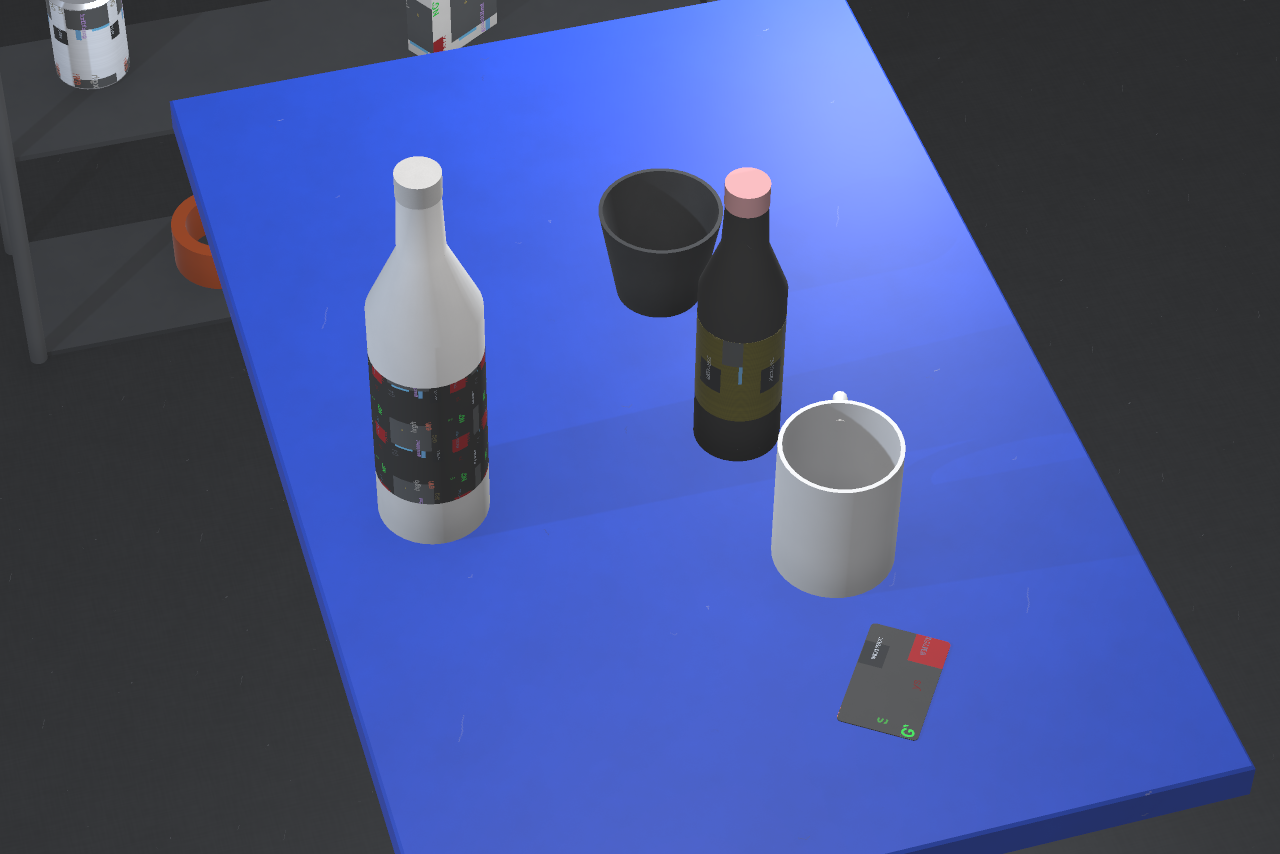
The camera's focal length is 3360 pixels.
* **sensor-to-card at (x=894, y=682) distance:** 2.17 m
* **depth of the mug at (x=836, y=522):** 2.17 m
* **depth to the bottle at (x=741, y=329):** 2.21 m
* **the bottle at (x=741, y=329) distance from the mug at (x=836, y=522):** 0.15 m
